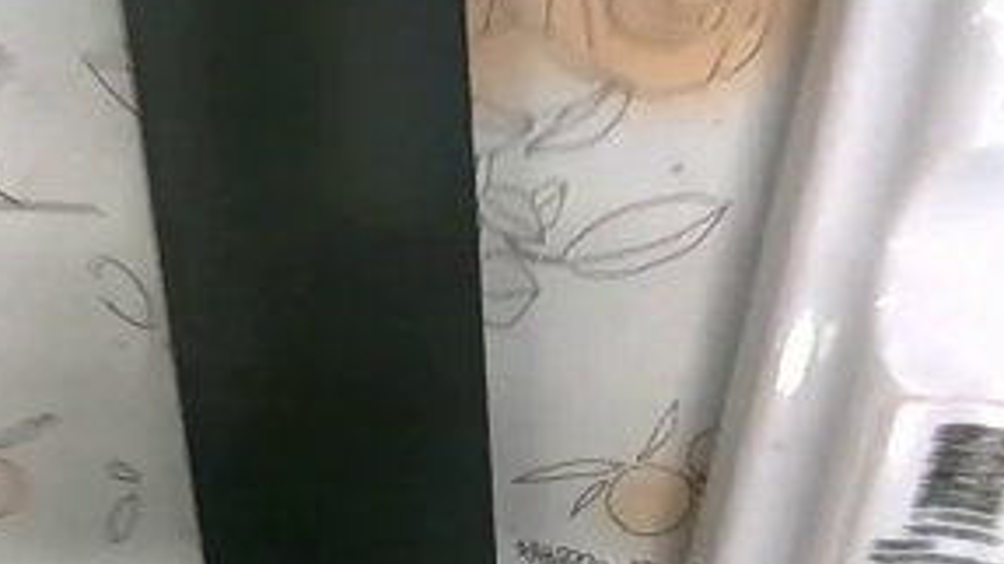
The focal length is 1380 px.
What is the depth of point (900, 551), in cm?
16.4
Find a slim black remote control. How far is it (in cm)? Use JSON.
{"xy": [309, 359], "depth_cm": 17.3}
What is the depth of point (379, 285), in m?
0.169
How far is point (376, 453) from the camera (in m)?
0.177
